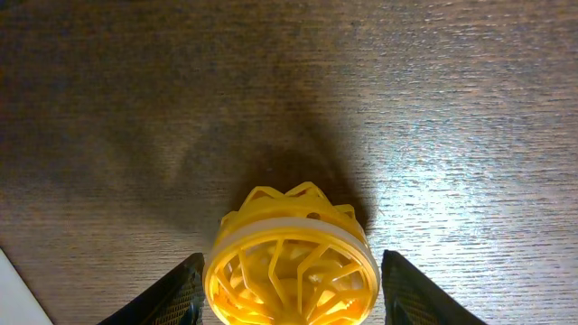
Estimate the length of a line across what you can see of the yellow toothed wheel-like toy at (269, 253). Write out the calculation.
Physical span ~ 4.4 cm
Endpoints: (210, 253), (370, 253)
Span in pixels = 370 - 210 = 160 px
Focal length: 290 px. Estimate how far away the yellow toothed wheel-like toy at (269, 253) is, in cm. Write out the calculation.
Distance = focal length * physical span / span in pixels = 290 * 4.4 / 160 = 8.0 cm
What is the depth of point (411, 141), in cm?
8.8
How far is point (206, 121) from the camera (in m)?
0.086
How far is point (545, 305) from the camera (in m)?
0.122
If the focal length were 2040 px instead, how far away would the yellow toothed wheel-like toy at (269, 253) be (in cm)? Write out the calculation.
Distance = focal length * physical span / span in pixels = 2040 * 4.4 / 160 = 56.1 cm
